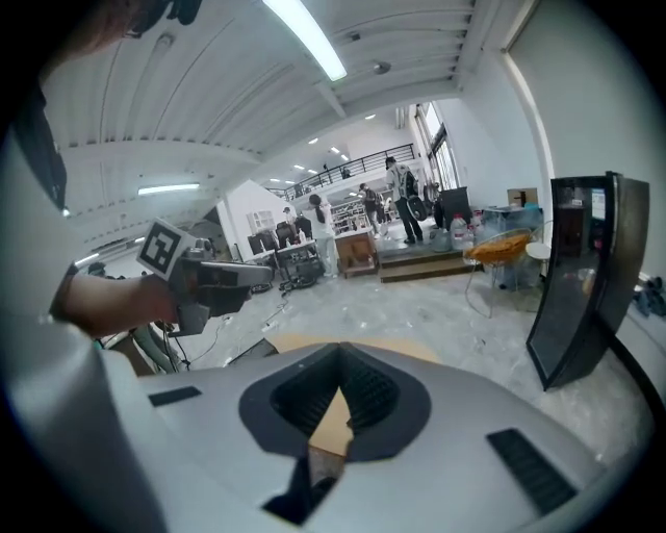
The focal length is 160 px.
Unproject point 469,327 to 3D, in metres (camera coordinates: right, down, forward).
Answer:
(1.081, 0.524, 1.008)

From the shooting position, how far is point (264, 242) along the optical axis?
385.5 centimetres

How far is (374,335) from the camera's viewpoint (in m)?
1.332

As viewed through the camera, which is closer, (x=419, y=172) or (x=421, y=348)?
(x=421, y=348)

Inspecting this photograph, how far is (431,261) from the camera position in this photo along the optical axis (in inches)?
86.96

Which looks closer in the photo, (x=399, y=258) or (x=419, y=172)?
(x=399, y=258)

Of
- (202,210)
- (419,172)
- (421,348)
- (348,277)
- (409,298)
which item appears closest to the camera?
(421,348)

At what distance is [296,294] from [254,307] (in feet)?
2.679

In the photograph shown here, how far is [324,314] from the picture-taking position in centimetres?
188.2

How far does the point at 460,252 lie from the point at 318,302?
2260 mm

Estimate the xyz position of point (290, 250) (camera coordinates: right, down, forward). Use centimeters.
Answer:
(-94.7, -26.7, 302.5)

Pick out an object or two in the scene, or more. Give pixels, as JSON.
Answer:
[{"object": "slit", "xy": [341, 394]}]

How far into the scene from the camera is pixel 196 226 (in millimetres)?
4587

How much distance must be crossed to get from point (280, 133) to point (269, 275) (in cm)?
333.4

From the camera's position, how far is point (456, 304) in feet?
4.344

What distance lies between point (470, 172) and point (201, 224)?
26.857 feet

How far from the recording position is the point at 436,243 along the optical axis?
7.241 ft

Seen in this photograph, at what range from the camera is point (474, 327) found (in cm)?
98.8
